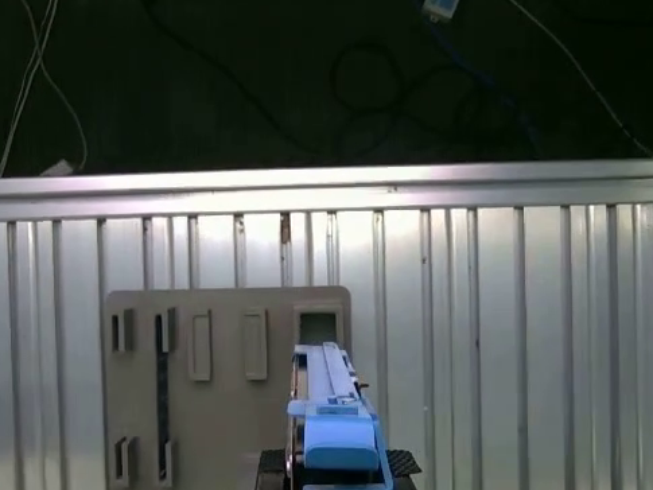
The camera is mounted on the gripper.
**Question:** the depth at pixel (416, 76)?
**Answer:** 4.3 feet

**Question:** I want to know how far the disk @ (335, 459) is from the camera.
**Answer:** 0.4 feet

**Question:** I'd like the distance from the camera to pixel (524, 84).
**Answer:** 4.3 feet

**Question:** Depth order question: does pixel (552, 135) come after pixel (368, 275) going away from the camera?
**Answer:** Yes

